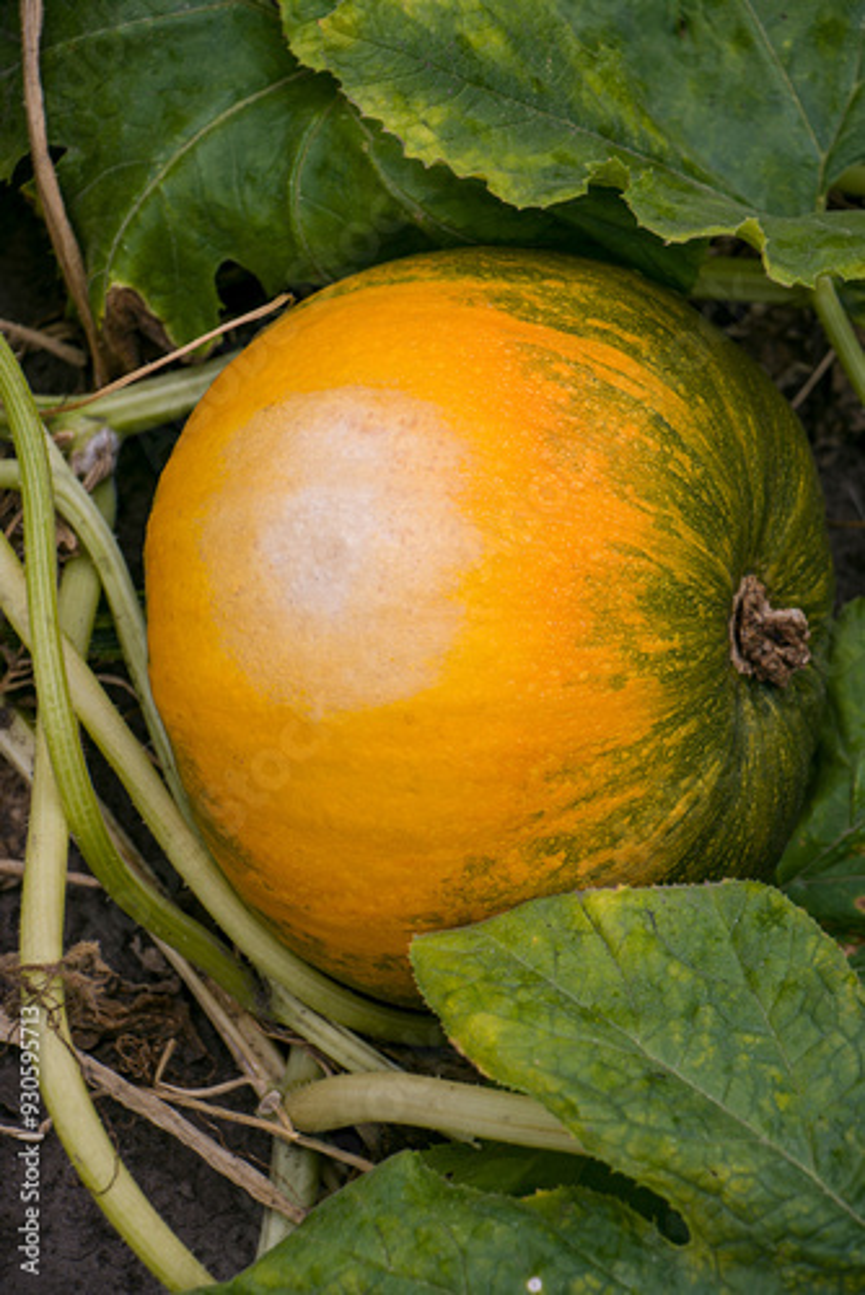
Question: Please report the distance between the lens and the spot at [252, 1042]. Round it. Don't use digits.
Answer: eighty-five centimetres

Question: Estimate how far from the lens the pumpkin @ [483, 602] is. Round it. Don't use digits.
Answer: seventy-one centimetres

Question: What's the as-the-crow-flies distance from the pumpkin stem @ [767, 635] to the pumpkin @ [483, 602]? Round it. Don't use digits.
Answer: fourteen centimetres

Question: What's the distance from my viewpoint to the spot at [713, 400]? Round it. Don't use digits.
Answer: seventy-nine centimetres

